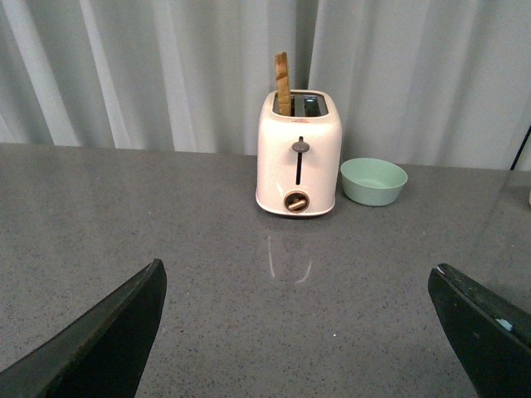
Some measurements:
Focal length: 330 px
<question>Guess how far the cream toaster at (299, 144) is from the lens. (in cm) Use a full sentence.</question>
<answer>The camera depth at the cream toaster at (299, 144) is 46.0 centimetres.</answer>
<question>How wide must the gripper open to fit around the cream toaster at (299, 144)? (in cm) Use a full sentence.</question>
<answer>The estimated width of the cream toaster at (299, 144) is 12.4 centimetres.</answer>
